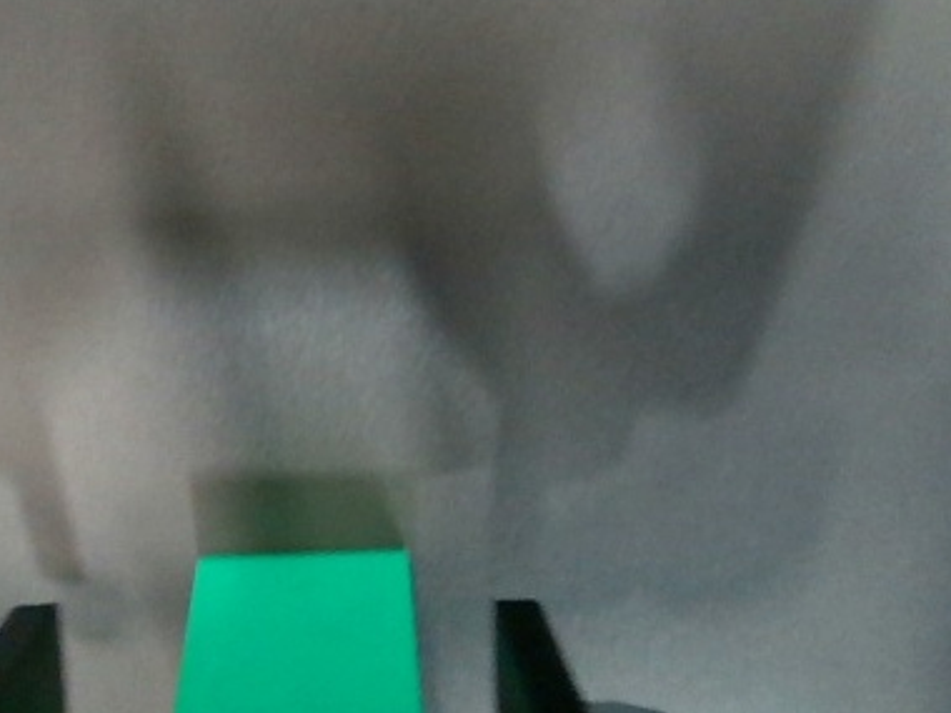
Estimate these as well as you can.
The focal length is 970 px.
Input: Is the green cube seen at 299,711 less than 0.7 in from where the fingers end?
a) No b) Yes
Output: a
